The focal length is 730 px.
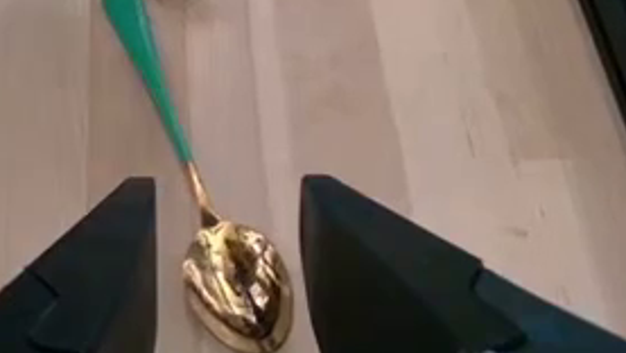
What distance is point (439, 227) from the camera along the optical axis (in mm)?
331

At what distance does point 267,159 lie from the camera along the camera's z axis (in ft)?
1.103

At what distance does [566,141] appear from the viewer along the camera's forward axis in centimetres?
35.1

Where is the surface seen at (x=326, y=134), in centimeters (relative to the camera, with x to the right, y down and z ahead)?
(0.5, -1.9, 34.4)

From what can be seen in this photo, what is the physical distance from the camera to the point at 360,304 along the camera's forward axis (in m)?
0.087

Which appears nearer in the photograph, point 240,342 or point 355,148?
point 240,342

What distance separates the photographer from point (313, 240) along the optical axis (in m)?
0.101

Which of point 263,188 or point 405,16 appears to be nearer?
point 263,188

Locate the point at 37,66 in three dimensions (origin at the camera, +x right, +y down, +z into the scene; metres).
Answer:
(-0.136, -0.053, 0.344)

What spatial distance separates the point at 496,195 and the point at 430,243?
25.8 cm

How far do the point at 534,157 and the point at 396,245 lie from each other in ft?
0.903

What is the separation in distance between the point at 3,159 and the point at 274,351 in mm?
149

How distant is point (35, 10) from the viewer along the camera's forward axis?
0.357m

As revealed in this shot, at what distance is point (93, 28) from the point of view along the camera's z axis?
13.99 inches

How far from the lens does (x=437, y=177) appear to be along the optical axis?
1.115ft

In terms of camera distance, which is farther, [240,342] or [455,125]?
[455,125]

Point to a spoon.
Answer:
(233, 283)

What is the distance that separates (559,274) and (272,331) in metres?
0.119
